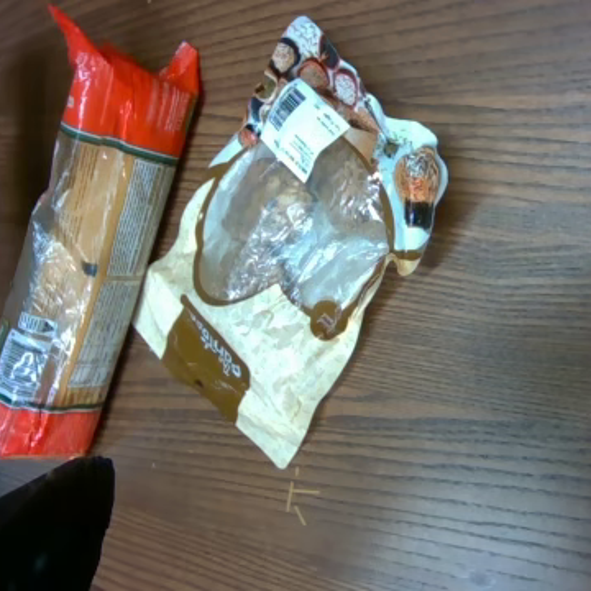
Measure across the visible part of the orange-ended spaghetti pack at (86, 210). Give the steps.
True size ~ 26.8 cm
Opposite edges: (30, 456), (123, 54)
Apparent size = sqrt((123 - 30)**2 + (456 - 54)**2) = 413 px
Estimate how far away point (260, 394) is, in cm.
30.7
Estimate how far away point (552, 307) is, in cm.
26.7
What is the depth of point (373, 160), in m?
0.263
